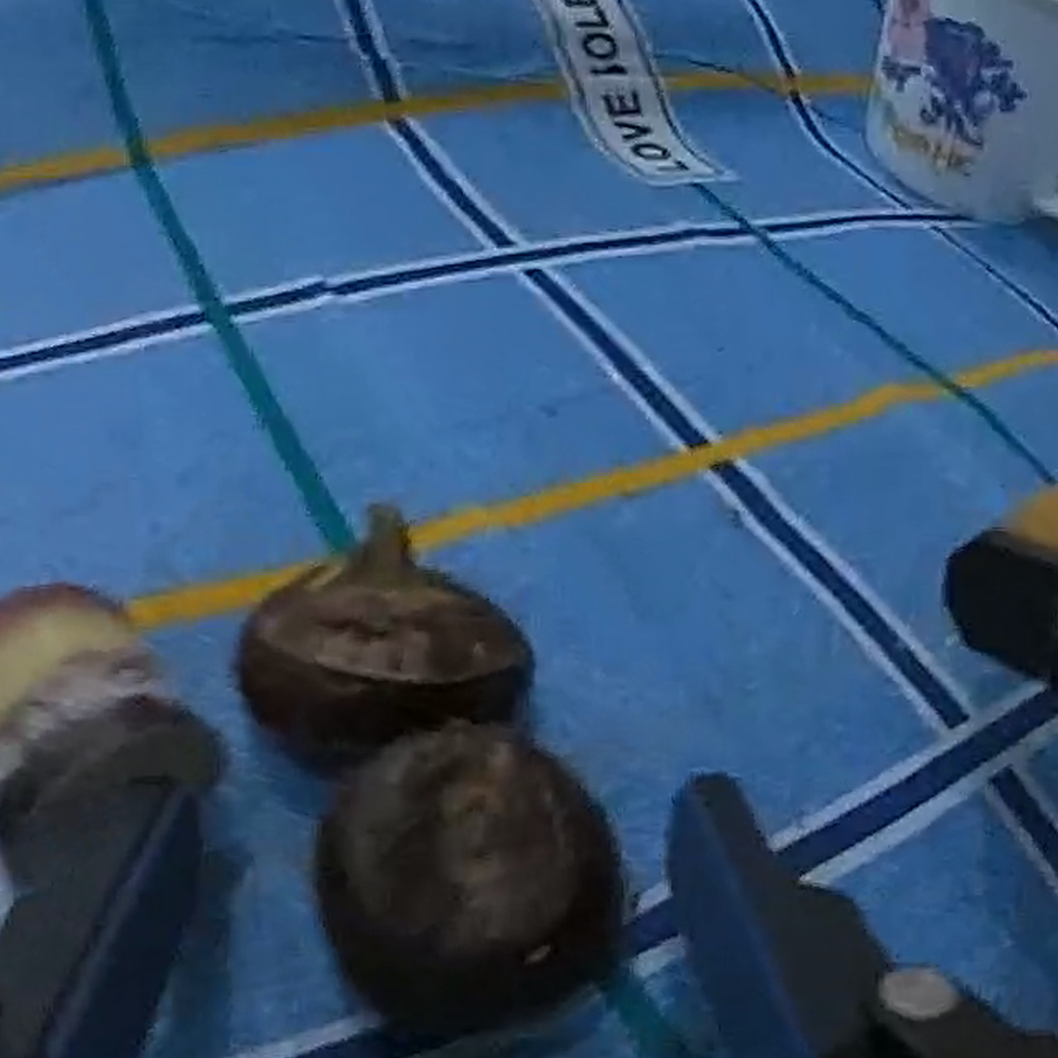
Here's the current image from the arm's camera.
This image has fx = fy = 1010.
Input: 4.8 cm of clearance, enough for the dark round fruit? True or false?
Output: true
Input: Work out how far the stem is from the camera's viewpoint. Roughly is fine. Reply in plain English.
Output: 15 cm, roughly.
Input: The blue checked tablecloth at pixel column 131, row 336 to the dark round fruit at pixel column 463, row 873, how far? Roughly is fine. Reply in plain English.
Output: Roughly 15 cm in a straight line.
Input: So which is further, the blue checked tablecloth or the dark round fruit? Reply in plain English.
Output: The blue checked tablecloth is farther.
